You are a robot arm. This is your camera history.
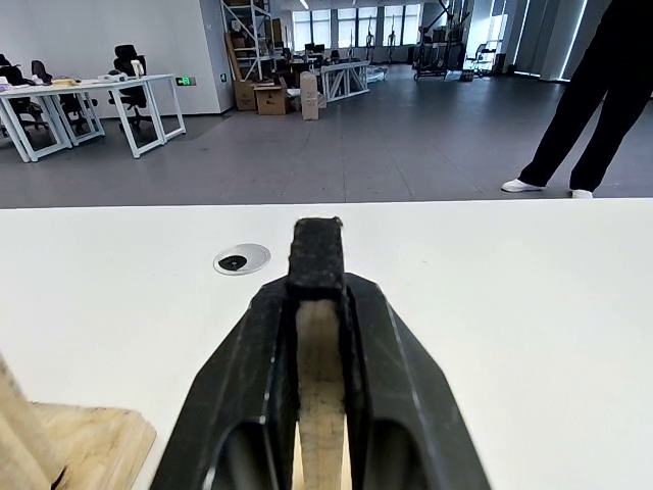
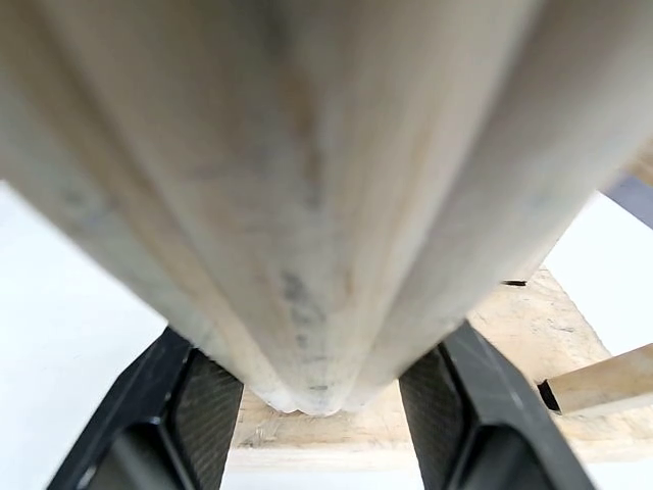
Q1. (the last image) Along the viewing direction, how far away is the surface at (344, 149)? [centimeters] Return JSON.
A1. {"estimate_cm": 2.9}

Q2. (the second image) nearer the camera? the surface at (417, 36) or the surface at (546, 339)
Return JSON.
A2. {"estimate": "surface at (417, 36)"}

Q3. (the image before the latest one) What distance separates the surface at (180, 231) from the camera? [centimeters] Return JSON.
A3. {"estimate_cm": 32.7}

